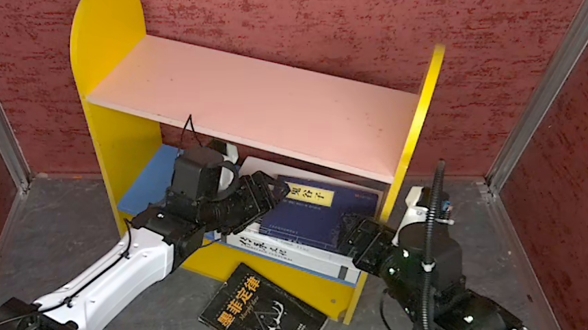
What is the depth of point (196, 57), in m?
0.882
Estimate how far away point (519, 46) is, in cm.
101.3
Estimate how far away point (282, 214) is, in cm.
89.3
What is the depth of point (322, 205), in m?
0.889
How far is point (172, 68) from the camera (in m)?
0.849
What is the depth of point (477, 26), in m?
0.975
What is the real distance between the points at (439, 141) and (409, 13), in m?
0.363
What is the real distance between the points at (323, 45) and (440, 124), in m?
0.371
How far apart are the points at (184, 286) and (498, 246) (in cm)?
72.0
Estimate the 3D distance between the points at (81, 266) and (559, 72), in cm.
109.6
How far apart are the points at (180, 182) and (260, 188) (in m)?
0.146
